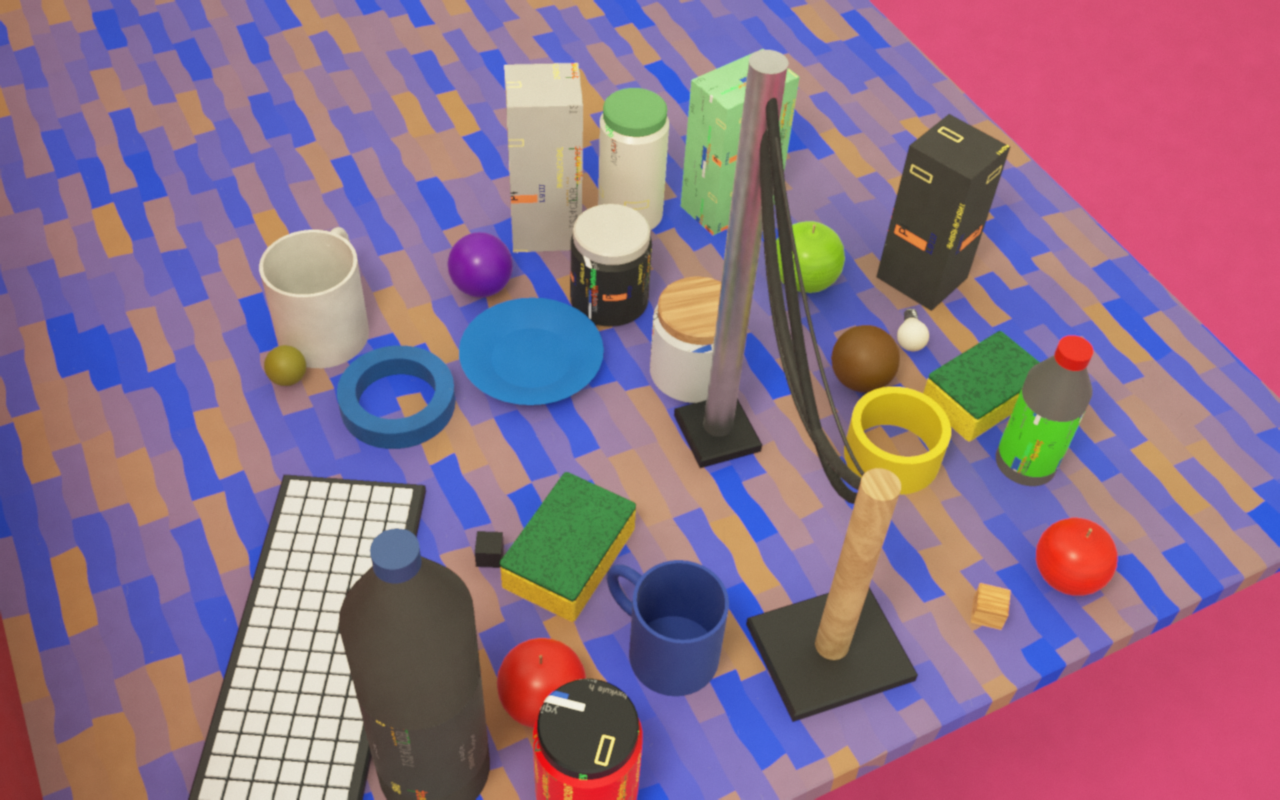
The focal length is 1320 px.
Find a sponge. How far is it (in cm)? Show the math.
Location: (568, 546)
Edges: (531, 601), (604, 488)
Size in pixels = √((604 - 531)² + (601 - 488)²) = 135 px
Physical size ≈ 12.0 cm
Distance = focal length × physical size / size in pixels = 1320 × 12.0 / 135 = 117.3 cm
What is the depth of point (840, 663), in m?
1.10
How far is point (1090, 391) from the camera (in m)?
1.17
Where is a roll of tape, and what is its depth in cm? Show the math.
Location: (400, 427)
Edges: (338, 403), (453, 390)
Size in pixels = √((453 - 338)² + (403 - 390)²) = 116 px
Physical size ≈ 10.8 cm
Distance = focal length × physical size / size in pixels = 1320 × 10.8 / 116 = 122.9 cm
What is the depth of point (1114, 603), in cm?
116.7
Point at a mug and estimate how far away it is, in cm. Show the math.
Location: (673, 614)
Edges: (665, 562), (675, 696)
Size in pixels = √((675 - 665)² + (696 - 562)²) = 134 px
Physical size ≈ 11.0 cm
Distance = focal length × physical size / size in pixels = 1320 × 11.0 / 134 = 108.4 cm
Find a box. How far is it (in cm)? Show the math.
Location: (544, 154)
Edges: (542, 64), (550, 250)
Size in pixels = √((550 - 542)² + (250 - 64)²) = 186 px
Physical size ≈ 20.2 cm
Distance = focal length × physical size / size in pixels = 1320 × 20.2 / 186 = 143.4 cm
